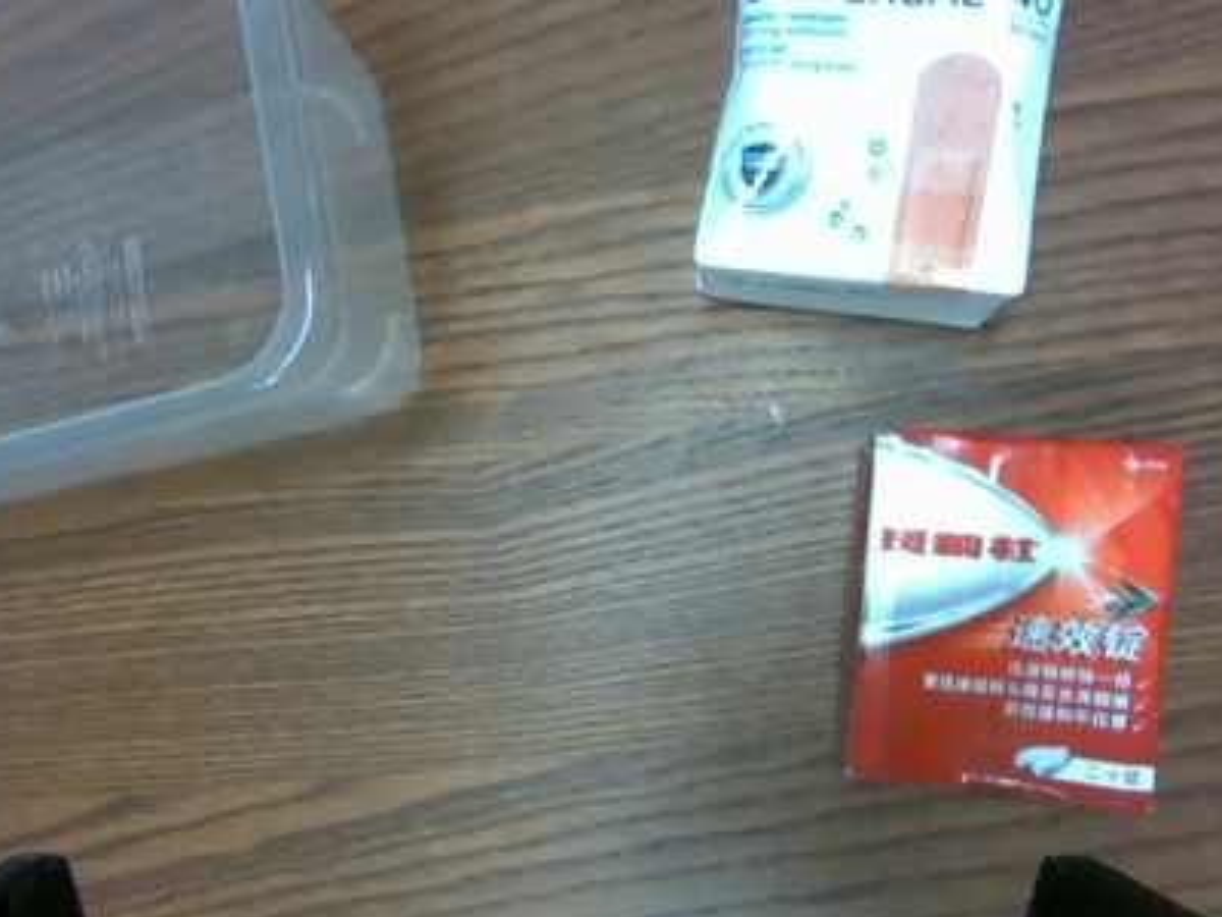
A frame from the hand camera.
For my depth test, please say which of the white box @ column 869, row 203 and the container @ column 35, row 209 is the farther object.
container

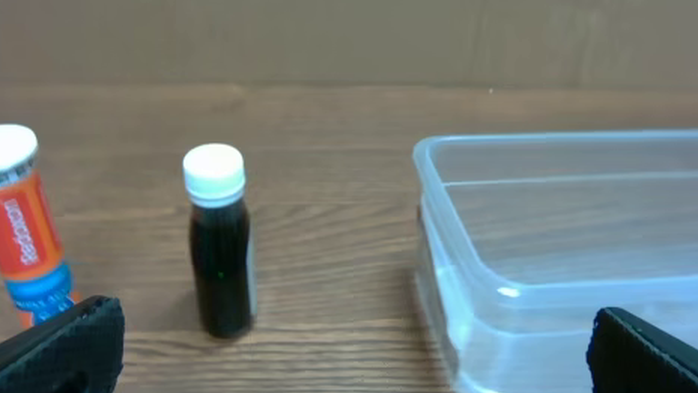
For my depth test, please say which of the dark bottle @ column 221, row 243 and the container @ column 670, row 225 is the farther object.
container

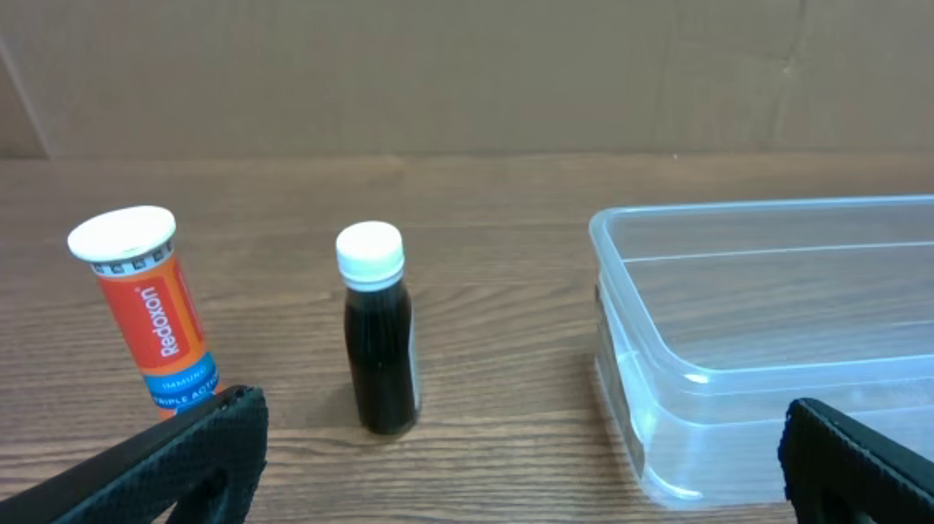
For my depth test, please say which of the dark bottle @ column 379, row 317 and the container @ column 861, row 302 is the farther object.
container

